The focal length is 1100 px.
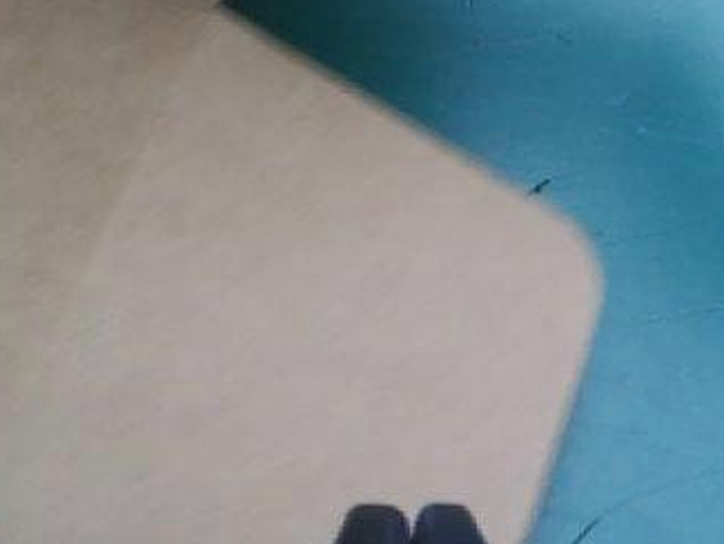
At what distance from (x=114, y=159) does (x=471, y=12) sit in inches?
3.64

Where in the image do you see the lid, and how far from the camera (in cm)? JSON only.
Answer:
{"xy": [23, 371], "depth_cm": 23.8}

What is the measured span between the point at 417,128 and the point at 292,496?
0.294 ft

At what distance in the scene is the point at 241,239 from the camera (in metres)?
0.25

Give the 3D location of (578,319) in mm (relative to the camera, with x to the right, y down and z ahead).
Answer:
(46, 10, 233)

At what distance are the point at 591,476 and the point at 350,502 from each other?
4.9 centimetres

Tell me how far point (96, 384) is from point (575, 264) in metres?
0.11

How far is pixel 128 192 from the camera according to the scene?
0.25m

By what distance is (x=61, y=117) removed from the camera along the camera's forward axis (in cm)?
26.5

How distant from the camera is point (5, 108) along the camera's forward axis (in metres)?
0.27

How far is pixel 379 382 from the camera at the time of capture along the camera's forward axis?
23.1 cm

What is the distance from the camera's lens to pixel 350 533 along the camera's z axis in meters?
0.11

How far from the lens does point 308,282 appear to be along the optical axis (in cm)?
24.2

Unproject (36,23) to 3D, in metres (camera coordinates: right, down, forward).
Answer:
(-0.080, -0.061, 0.276)

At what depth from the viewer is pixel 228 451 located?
22.8cm
